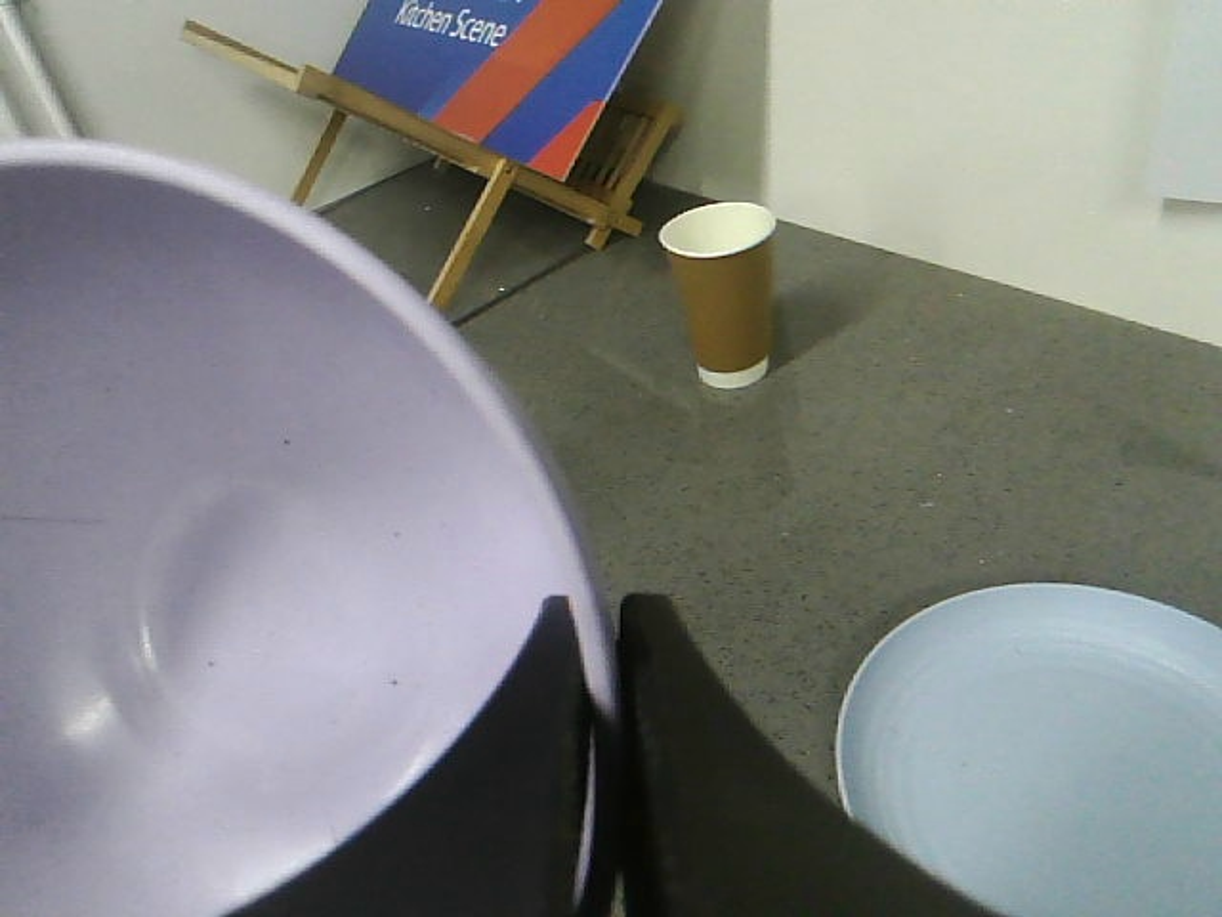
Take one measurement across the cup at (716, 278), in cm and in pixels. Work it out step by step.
Actual size ≈ 14.8 cm
Opposite edges: (716, 203), (716, 386)
Size in the image = 386 − 203 = 183 px
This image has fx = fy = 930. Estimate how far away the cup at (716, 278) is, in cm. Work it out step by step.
Depth = focal length × actual size ÷ size in the image = 930 × 14.8 ÷ 183 = 75.2 cm
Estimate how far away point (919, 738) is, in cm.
48.1
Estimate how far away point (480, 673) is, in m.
0.146
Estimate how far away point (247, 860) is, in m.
0.151
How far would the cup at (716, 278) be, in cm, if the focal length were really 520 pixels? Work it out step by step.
Depth = focal length × actual size ÷ size in the image = 520 × 14.8 ÷ 183 = 42.1 cm
